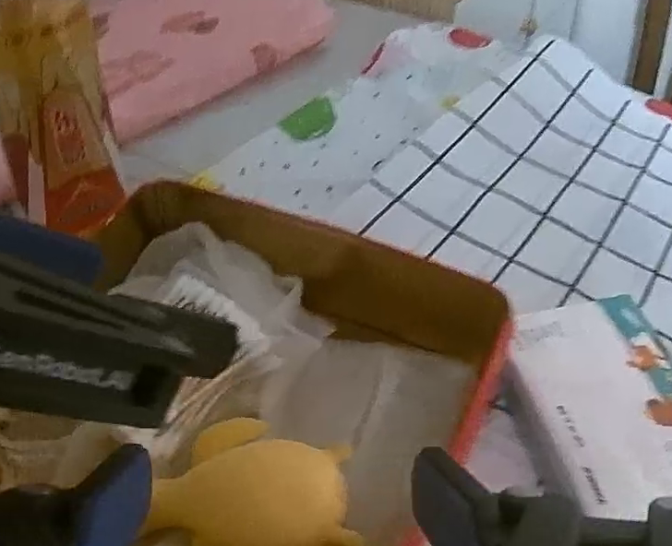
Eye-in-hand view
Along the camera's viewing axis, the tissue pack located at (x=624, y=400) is 28cm out.
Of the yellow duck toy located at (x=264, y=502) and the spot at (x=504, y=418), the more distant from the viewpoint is the spot at (x=504, y=418).
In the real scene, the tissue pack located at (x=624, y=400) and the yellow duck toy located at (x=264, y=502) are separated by 16cm, point to point.
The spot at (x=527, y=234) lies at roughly 39cm from the camera.
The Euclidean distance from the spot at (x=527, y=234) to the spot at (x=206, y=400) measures 22cm.
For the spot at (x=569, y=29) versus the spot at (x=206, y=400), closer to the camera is the spot at (x=206, y=400).
